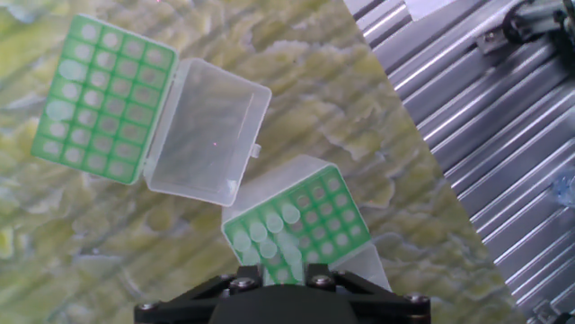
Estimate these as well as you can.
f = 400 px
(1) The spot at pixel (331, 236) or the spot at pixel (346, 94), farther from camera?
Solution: The spot at pixel (346, 94), by depth.
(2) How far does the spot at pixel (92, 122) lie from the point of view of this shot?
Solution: Maybe 34.0 cm.
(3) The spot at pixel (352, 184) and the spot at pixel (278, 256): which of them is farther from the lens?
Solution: It would be the spot at pixel (352, 184).
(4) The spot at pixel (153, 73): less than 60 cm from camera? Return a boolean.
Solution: true
